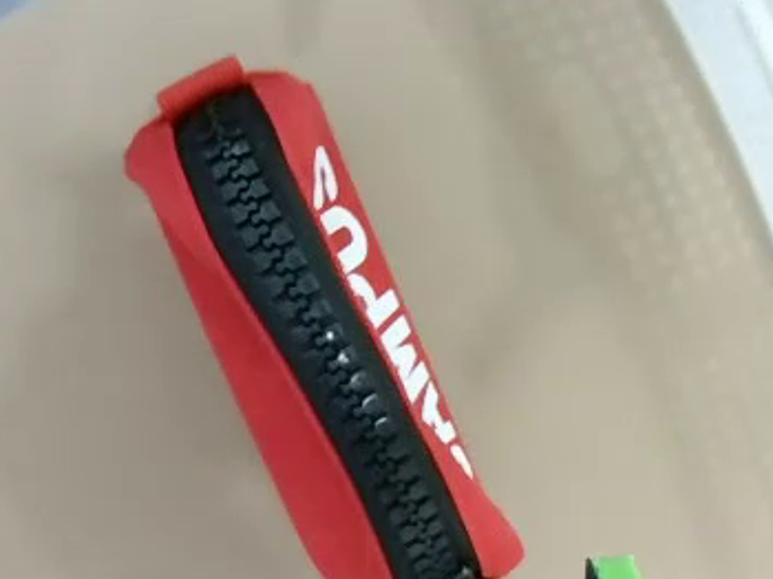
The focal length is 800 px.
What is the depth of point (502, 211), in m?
0.334
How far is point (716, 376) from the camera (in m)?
0.355
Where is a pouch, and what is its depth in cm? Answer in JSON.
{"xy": [321, 343], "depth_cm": 22.6}
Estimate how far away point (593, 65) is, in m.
0.329
